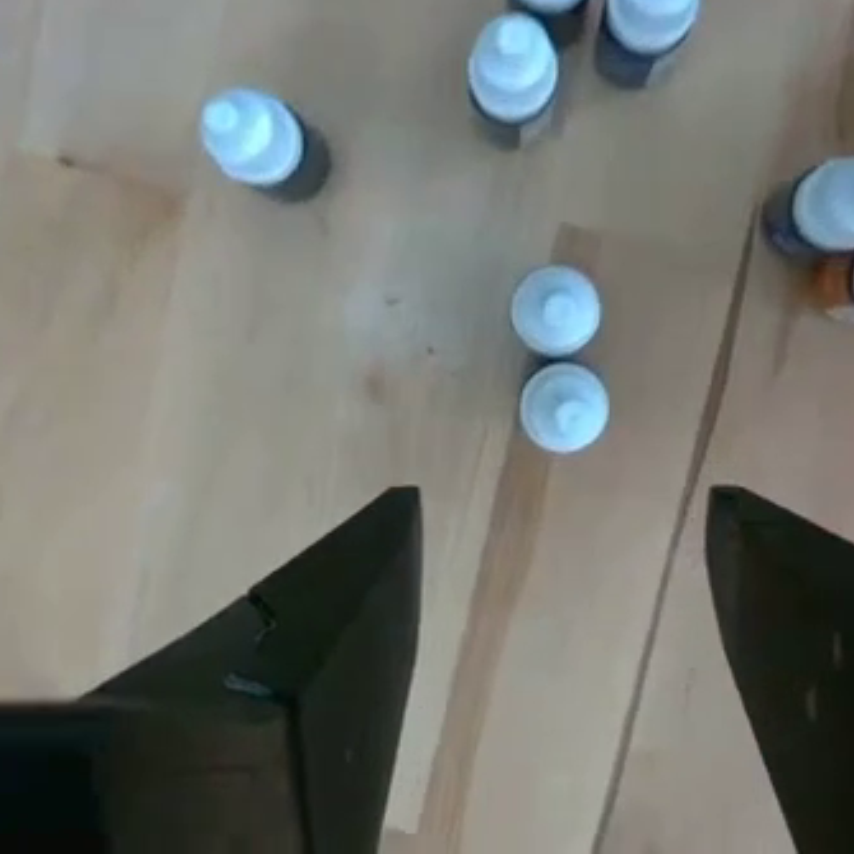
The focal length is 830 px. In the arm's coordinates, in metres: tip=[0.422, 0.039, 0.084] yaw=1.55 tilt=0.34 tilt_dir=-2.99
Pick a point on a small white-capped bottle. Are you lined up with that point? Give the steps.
Small white-capped bottle: at (562, 398)
Where the gripper would land: (570, 463)
Error right in the picture ≈ -0.002 m
Error up in the picture ≈ 0.017 m
Picture right, in the arm's axes = (cos(yaw), sin(yaw)) = (cos(1.55), sin(1.55)) = (0.021, 1.000)
Picture up, in the arm's axes = (-sin(yaw), cos(yaw)) = (-1.000, 0.021)
Move = error right * picture right + error up * picture up = -0.002 * (0.021, 1.000) + 0.017 * (-1.000, 0.021) = (-0.017, -0.002) m
New position = tip + move = (0.422, 0.039) + (-0.017, -0.002) = (0.405, 0.037) m
Length of the move = sqrt((-0.017)^2 + (-0.002)^2) = 0.017 m
Lined up (within 0.02 m)? 0.017 < 0.02, so yes
